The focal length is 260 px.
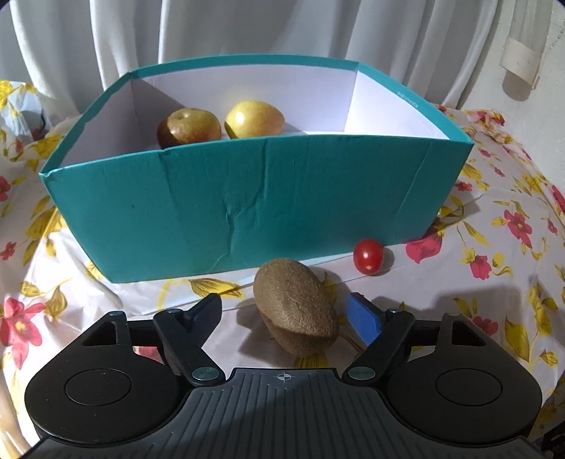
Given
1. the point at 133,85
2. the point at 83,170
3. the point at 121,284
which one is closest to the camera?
the point at 83,170

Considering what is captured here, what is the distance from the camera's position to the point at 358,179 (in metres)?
0.151

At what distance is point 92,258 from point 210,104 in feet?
0.739

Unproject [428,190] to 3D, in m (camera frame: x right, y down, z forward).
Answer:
(0.109, -0.032, 0.176)

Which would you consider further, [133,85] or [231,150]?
[133,85]

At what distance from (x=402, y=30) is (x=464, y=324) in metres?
0.557

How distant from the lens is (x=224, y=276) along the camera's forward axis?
19.1cm

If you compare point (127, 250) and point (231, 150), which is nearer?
point (231, 150)

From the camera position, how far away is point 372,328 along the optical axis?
102mm

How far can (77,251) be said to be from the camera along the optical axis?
19.0cm

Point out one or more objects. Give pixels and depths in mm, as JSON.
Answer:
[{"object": "box", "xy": [247, 197], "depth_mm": 142}]

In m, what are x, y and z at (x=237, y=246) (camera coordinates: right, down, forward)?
(-0.030, 0.009, 0.172)

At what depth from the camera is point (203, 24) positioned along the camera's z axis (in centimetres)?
30.8

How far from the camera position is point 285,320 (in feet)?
0.424

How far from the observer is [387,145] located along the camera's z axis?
135mm

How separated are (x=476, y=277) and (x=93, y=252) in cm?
32.6

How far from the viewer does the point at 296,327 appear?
127mm

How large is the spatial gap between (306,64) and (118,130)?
226 mm
